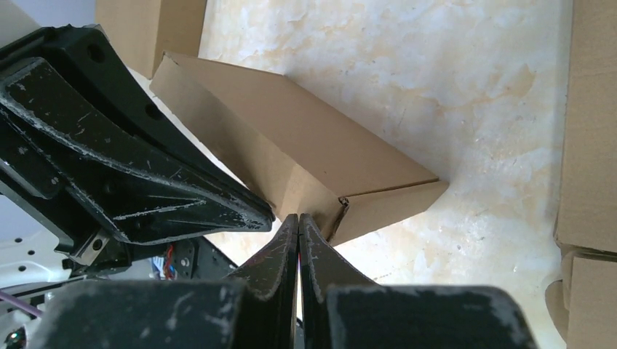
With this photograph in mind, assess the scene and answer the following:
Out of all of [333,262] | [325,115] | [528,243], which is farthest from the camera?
[325,115]

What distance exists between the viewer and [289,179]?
160mm

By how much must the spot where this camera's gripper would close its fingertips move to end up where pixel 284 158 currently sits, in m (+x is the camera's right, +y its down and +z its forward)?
(-0.008, -0.030, 0.013)

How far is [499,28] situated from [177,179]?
0.729 feet

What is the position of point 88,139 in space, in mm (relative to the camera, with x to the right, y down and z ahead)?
(-88, -15, 124)

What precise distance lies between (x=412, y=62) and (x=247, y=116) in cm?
14.4

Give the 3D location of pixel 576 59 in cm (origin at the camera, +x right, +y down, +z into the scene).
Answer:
(13.8, -6.1, 16.0)

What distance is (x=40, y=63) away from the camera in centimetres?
11.4

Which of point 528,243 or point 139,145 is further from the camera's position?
point 528,243

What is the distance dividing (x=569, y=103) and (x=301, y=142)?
0.472 ft

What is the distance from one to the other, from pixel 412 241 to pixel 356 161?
105mm

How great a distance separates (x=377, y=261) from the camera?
27.9cm

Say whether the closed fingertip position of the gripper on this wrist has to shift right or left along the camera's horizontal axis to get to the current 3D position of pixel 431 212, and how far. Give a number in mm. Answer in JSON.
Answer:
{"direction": "right", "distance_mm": 100}

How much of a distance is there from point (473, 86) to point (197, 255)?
1.397 feet

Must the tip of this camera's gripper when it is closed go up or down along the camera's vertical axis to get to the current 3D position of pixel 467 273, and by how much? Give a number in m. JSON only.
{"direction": "down", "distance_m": 0.051}

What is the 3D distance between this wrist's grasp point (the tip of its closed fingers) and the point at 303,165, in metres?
0.03

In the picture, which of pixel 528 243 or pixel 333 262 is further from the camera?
pixel 528 243

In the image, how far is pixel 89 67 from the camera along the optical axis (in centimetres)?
12.8

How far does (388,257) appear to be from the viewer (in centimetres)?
27.2

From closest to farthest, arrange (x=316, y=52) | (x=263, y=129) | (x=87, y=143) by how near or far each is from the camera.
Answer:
1. (x=87, y=143)
2. (x=263, y=129)
3. (x=316, y=52)

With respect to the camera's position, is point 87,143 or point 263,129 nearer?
point 87,143

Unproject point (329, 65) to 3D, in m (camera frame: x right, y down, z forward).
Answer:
(0.020, -0.106, 0.300)

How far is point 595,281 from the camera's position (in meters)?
0.15

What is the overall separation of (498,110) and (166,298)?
9.31 inches

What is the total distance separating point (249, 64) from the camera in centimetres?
37.7

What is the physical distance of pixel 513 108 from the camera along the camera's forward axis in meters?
0.21

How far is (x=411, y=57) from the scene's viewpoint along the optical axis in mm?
248
